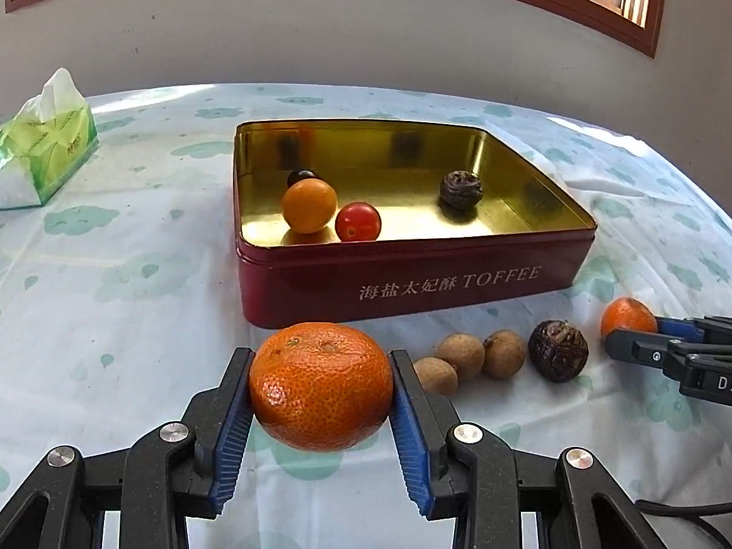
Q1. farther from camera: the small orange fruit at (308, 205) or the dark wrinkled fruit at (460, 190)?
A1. The dark wrinkled fruit, by depth.

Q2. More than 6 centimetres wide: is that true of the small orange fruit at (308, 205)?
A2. nope

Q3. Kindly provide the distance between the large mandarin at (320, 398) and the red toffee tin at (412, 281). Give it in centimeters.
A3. The distance is about 11.8 centimetres.

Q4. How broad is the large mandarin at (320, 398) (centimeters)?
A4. I'd put it at 3.9 centimetres.

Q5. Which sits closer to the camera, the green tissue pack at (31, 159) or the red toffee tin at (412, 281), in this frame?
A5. The red toffee tin sits closer.

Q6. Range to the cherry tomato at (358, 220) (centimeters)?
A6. Estimated at 24.3 centimetres.

